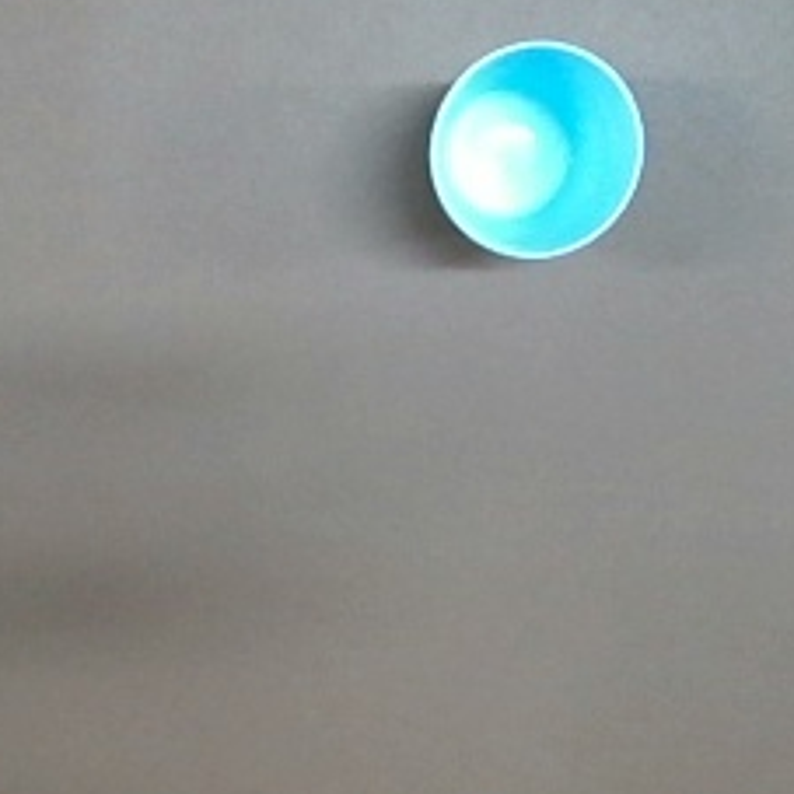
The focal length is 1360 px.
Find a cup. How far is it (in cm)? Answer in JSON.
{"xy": [540, 131], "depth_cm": 55.7}
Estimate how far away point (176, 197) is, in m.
0.580
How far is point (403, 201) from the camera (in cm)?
57.7
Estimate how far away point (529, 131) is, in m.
0.558
